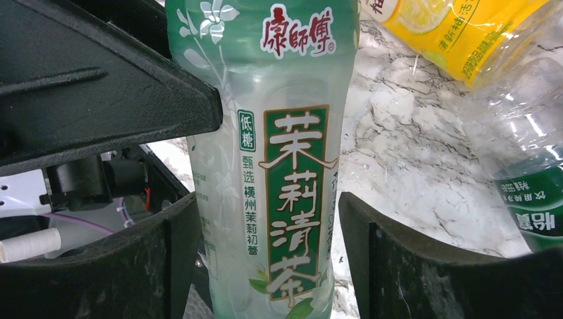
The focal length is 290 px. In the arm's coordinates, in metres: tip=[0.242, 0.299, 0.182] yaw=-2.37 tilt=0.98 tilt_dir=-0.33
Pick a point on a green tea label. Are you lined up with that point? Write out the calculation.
Green tea label: at (294, 164)
Going straight down, the gripper lands at: (369, 172)
Error right in the image ≈ 0.040 m, after correcting for the viewing angle (in raw pixels, the point is left of the landing spot)
Error up in the image ≈ 0.020 m
Image right, in the arm's axes = (cos(yaw), sin(yaw)) = (cos(-2.37), sin(-2.37)) = (-0.717, -0.697)
Image up, in the arm's axes = (-sin(yaw), cos(yaw)) = (0.697, -0.717)
Move = error right * image right + error up * image up = 0.040 * (-0.717, -0.697) + 0.020 * (0.697, -0.717) = (-0.015, -0.042) m
Goal = tip + move = (0.242, 0.299) + (-0.015, -0.042) = (0.227, 0.257) m
Length of the move = sqrt((-0.015)^2 + (-0.042)^2) = 0.045 m
Lined up (within 0.02 m)? 0.045 >= 0.02, so no
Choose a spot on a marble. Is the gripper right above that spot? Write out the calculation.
Marble: at (411, 169)
Going straight down, the gripper lands at: (369, 172)
Error right in the image ≈ 0.040 m
Error up in the image ≈ 0.005 m
Image right, in the arm's axes = (cos(yaw), sin(yaw)) = (cos(-2.37), sin(-2.37)) = (-0.717, -0.697)
Image up, in the arm's axes = (-sin(yaw), cos(yaw)) = (0.697, -0.717)
Move = error right * image right + error up * image up = 0.040 * (-0.717, -0.697) + 0.005 * (0.697, -0.717) = (-0.025, -0.031) m
Goal = tip + move = (0.242, 0.299) + (-0.025, -0.031) = (0.217, 0.268) m
Length of the move = sqrt((-0.025)^2 + (-0.031)^2) = 0.040 m
Lined up (within 0.02 m)? 0.040 >= 0.02, so no
